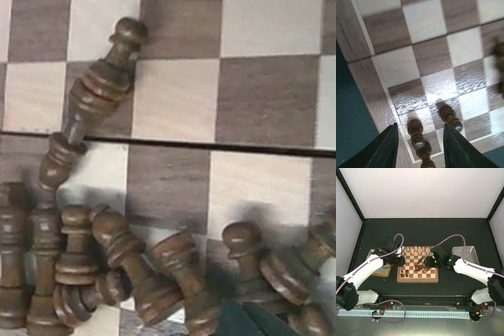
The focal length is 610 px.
<question>Is pixel (52, 291) nearer to the point the photo was taken from than pixel (319, 297)? (yes/no)</question>
<answer>no</answer>
<question>does pixel (86, 170) sit further than 400 millimetres away from the lens
(yes/no)</question>
<answer>no</answer>
<question>depth of pixel (45, 299)
Reply in plain English.</question>
<answer>219 millimetres from the camera.</answer>
<question>How far does pixel (58, 11) lie from the point of view of this shot? Reply in plain English.</question>
<answer>Roughly 232 millimetres.</answer>
